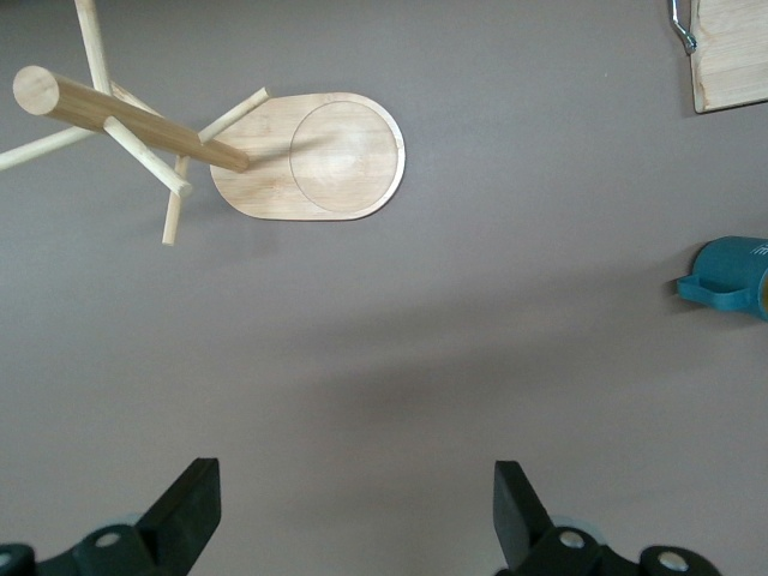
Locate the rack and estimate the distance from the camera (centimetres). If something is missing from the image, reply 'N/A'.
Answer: (x=240, y=150), 51.0 centimetres
